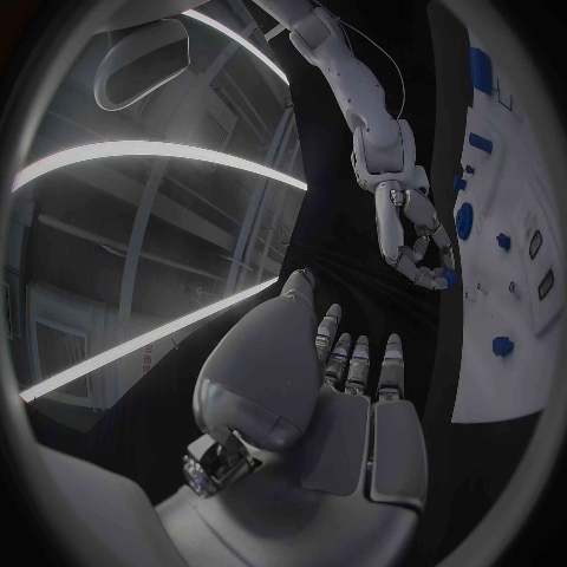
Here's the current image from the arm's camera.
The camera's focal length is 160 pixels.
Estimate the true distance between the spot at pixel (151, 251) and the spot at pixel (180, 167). ~1.00 m
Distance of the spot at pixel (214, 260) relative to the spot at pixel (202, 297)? Roughly 0.50 m in a straight line.
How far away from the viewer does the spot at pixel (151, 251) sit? Around 1.71 m.
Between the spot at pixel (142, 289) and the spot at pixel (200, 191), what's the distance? I get 1.42 m.
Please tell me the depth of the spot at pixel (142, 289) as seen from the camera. It's about 1.75 m away.
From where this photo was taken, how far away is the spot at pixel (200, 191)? The camera is 2.01 m from the spot at pixel (200, 191).
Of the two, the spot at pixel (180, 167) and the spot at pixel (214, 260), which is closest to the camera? The spot at pixel (180, 167), it seems.
